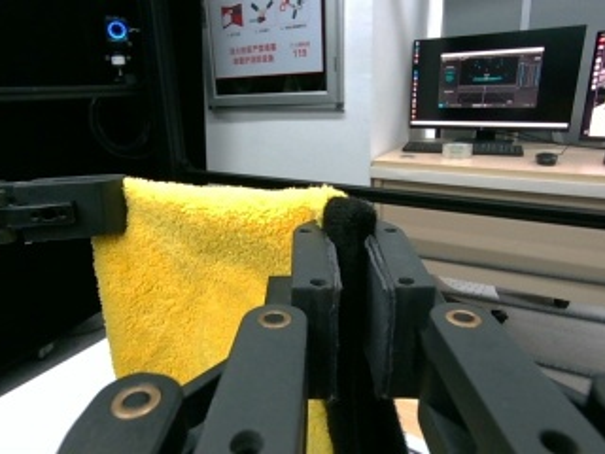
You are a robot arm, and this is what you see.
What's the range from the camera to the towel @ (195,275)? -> approximately 0.16 m
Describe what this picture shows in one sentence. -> Dark robotic grippers hold up a fuzzy yellow cloth with a black edge, with a desk, computer monitors and a framed wall poster in the background.
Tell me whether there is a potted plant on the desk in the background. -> No, there is no potted plant visible on the desk.
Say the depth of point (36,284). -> approximately 1.57 m
